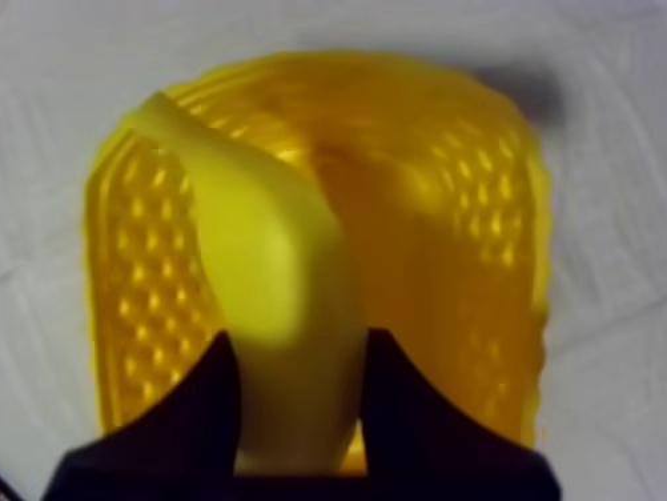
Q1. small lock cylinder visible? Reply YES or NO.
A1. NO

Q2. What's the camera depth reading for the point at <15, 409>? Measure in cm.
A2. Approximately 31.5 centimetres

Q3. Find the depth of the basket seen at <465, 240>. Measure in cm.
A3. Approximately 25.5 centimetres

